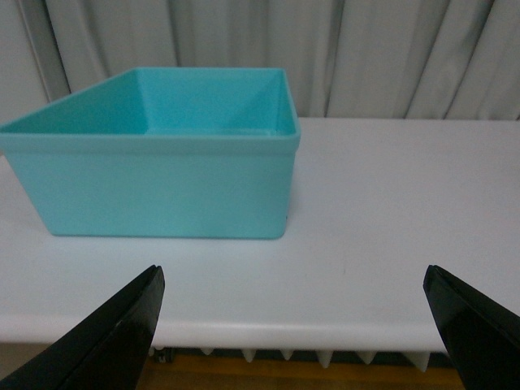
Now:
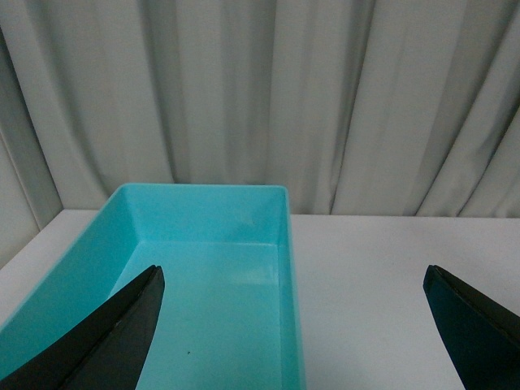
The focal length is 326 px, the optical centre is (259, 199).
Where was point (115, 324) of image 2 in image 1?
on the gripper
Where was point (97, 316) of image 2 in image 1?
on the gripper
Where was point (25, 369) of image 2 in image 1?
on the gripper
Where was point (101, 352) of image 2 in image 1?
on the gripper
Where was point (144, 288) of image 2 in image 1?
on the gripper
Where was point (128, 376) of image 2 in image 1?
on the gripper
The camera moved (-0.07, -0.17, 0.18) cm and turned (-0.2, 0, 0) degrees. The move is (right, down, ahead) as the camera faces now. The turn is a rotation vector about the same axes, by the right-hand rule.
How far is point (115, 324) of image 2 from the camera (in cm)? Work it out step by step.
Match in image 1: it moves with the camera, so can't triangulate
Depth by eye: about 7.3 cm
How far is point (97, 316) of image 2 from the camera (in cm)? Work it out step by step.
Match in image 1: it moves with the camera, so can't triangulate
Depth by eye: about 7.5 cm
